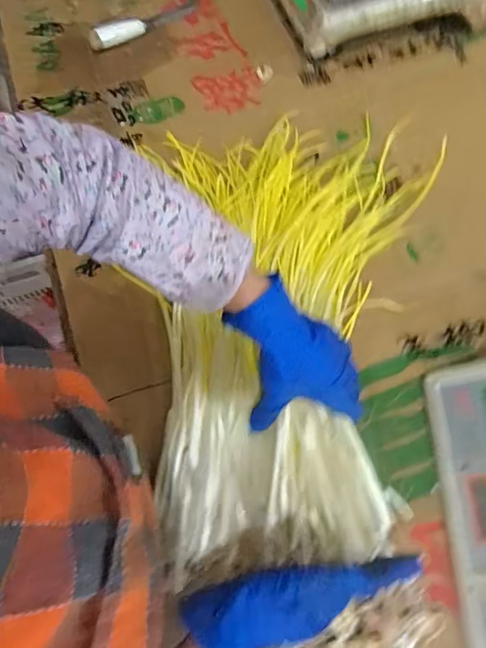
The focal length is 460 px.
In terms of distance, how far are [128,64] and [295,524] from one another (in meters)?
0.688

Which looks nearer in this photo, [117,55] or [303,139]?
[303,139]

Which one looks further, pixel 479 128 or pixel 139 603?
pixel 479 128

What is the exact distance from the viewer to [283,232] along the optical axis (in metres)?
0.548

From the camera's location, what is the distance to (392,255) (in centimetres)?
58.1

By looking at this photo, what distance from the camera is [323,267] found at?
541mm

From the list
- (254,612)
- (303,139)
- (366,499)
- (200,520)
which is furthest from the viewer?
(303,139)

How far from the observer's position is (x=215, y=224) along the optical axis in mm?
372

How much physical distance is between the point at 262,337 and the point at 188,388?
0.133 metres

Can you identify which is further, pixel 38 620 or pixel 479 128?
pixel 479 128

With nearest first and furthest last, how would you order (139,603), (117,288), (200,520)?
(139,603), (200,520), (117,288)

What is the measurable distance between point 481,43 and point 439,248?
1.358 ft

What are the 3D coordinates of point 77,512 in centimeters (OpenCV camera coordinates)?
(-8.6, 9.9, 24.1)

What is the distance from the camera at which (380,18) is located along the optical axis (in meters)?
0.659

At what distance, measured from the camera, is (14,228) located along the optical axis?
0.287 meters

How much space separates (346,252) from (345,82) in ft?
1.038

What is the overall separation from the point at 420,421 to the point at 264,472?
0.189 metres

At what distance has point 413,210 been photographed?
0.604m

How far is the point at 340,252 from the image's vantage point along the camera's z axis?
562 mm

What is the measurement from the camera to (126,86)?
0.688m

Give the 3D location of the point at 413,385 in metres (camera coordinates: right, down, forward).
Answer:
(0.194, 0.070, 0.527)

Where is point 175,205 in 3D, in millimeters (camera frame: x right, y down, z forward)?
(-52, -92, 359)

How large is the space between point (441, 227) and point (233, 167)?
284 millimetres
